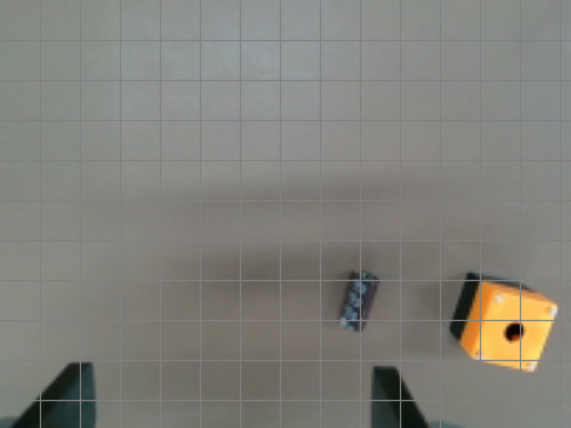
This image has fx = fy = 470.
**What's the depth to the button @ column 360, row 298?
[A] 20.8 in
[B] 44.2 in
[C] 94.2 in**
A

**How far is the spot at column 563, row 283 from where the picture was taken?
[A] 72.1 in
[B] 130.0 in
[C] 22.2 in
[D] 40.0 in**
C

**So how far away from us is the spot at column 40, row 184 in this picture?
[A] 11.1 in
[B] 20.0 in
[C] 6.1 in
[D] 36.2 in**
B

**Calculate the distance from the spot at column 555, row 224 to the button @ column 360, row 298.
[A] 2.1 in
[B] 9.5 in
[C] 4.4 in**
B

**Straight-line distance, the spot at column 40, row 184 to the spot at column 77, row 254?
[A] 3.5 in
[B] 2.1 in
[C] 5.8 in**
A

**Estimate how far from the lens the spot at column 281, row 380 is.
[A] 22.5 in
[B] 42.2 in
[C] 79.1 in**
A

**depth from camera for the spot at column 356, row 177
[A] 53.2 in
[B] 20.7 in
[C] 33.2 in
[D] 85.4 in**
B

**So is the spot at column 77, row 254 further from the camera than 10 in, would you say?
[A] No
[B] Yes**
B

